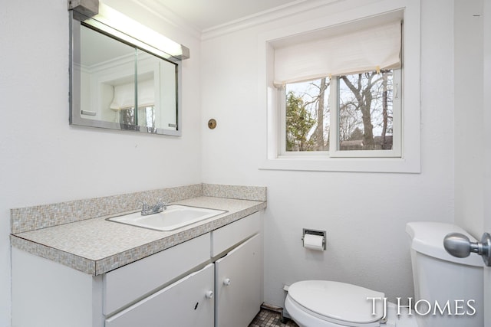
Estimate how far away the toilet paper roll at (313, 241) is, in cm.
161.4
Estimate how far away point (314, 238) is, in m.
1.682
